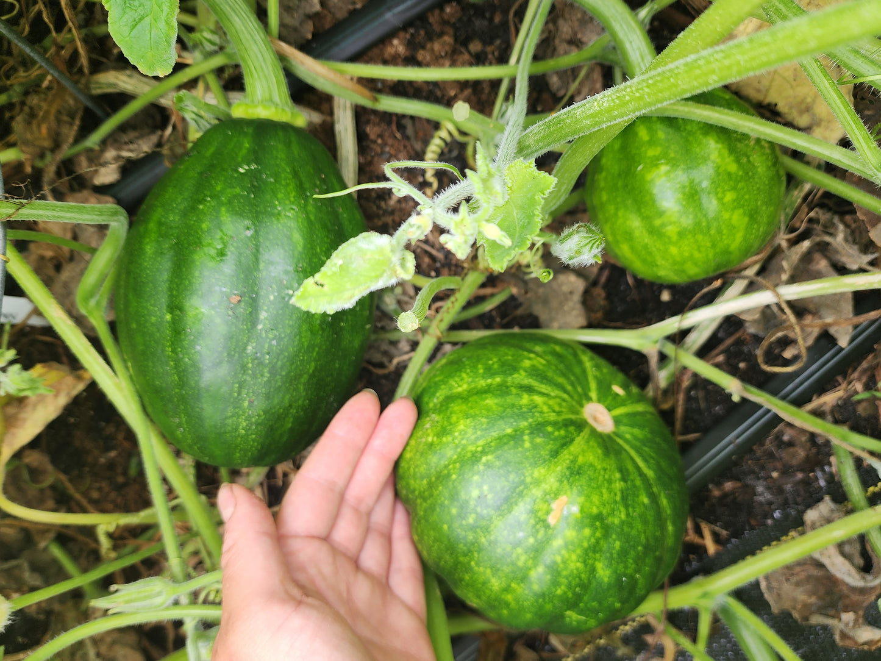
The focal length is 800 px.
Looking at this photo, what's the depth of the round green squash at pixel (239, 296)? 37.0 centimetres.
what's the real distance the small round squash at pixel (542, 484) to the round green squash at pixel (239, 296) 16.4 centimetres.
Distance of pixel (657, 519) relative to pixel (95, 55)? 39.0 centimetres.
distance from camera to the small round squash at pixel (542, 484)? 37.0 centimetres.
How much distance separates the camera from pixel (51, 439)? 47.5 centimetres.
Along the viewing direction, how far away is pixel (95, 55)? 44.8 centimetres.
